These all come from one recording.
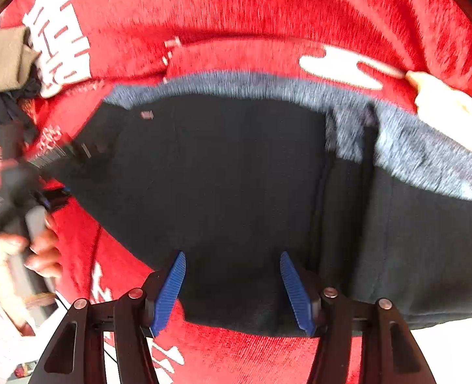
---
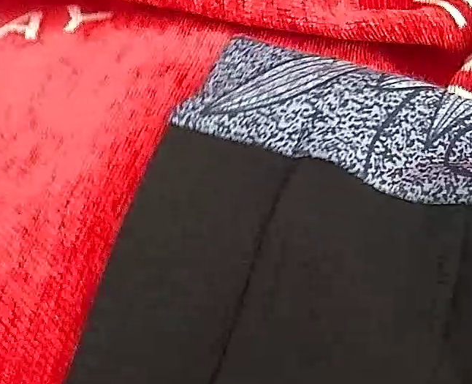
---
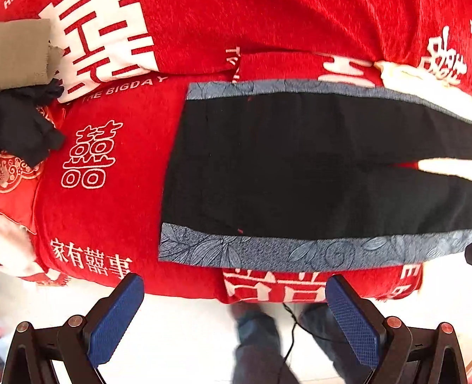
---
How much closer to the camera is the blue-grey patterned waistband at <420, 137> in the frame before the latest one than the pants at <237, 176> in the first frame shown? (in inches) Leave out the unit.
1.4
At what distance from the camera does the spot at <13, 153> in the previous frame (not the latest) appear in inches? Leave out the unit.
6.4
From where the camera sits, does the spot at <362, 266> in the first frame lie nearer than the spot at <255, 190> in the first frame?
Yes.
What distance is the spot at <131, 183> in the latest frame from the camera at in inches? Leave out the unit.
15.4
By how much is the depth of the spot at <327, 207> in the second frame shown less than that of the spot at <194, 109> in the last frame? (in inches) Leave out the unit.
11.7
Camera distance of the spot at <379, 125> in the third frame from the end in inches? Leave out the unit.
4.4
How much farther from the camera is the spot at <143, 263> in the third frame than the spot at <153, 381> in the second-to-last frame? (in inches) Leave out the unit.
9.8
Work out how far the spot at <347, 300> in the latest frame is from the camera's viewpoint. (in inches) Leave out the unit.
3.2
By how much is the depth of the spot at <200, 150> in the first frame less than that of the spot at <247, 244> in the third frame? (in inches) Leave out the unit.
5.8
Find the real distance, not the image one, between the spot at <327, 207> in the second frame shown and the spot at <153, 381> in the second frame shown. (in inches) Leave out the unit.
2.7
